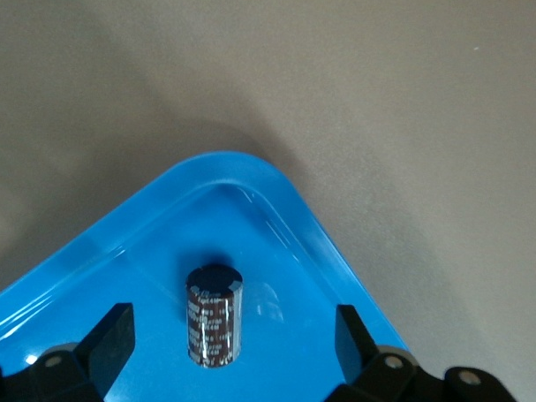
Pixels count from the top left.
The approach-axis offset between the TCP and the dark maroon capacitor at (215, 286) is 9 millimeters.
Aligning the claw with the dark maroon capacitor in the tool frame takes 10 millimeters to the left and 15 millimeters up.
